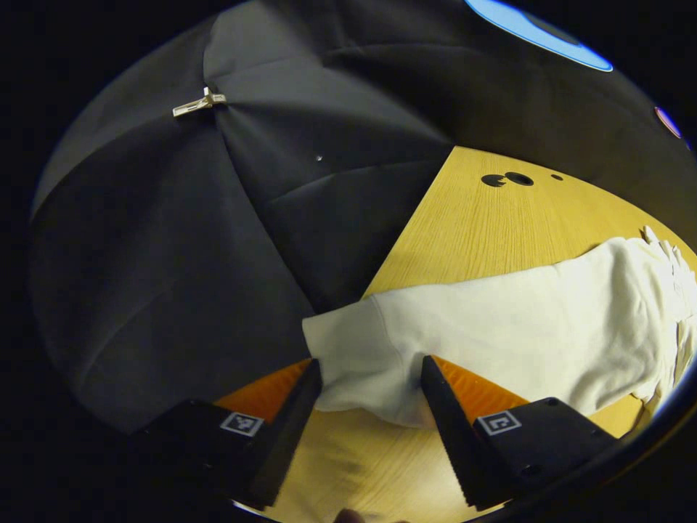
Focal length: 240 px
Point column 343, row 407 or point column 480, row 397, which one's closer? point column 480, row 397
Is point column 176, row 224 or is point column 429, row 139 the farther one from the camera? point column 429, row 139
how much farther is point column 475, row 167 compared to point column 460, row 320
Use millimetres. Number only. 209
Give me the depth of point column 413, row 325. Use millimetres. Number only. 159
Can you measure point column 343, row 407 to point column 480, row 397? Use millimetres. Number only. 89
